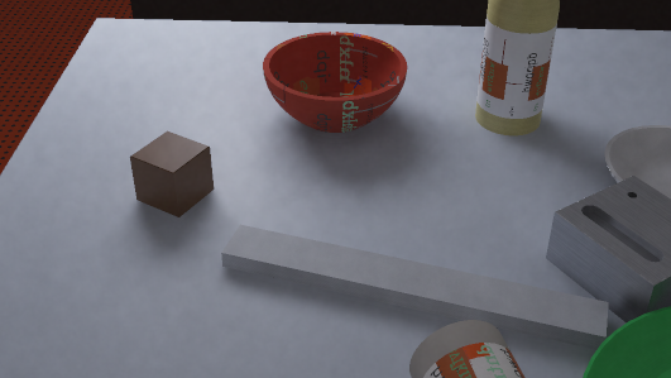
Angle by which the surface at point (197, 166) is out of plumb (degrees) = 0
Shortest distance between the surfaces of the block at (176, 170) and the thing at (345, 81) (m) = 0.074
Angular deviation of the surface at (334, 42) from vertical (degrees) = 9
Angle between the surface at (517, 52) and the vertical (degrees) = 0
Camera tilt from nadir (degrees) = 53
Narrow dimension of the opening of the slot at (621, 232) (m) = 0.013
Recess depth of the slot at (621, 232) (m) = 0.005
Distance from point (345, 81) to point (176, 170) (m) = 0.192
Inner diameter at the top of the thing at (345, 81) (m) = 0.098
